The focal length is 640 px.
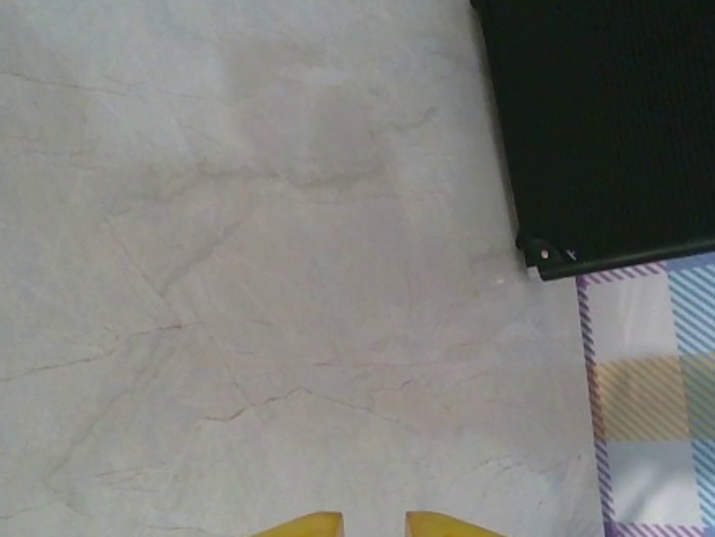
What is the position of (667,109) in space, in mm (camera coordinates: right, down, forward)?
(231, -118, 475)

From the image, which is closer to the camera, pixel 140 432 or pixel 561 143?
pixel 140 432

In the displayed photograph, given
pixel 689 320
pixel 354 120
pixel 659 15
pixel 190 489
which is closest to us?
pixel 190 489

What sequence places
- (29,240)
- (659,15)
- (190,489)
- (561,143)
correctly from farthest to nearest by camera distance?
(561,143), (659,15), (190,489), (29,240)

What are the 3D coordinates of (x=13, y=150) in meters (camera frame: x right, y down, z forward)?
(-0.138, -0.047, 0.260)

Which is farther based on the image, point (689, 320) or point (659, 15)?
point (689, 320)

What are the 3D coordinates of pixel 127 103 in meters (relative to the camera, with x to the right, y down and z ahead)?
(-0.107, -0.077, 0.303)

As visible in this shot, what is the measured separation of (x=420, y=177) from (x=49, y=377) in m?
0.303

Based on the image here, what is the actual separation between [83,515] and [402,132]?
329mm

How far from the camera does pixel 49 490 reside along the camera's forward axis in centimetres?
24.5

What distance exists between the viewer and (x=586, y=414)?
0.628m

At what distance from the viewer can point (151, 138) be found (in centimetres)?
31.0

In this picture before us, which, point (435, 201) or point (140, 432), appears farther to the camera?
point (435, 201)

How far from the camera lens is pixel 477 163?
548 mm

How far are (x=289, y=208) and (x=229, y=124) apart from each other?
0.057m

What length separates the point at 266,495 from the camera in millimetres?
321

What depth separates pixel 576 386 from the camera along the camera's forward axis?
2.044ft

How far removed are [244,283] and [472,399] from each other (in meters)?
0.224

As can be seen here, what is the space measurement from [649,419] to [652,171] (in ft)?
1.007

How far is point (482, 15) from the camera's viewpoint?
0.570m

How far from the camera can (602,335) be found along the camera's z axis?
703 mm

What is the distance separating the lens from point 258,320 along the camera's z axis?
33.8 centimetres

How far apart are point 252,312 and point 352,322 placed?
0.078 m
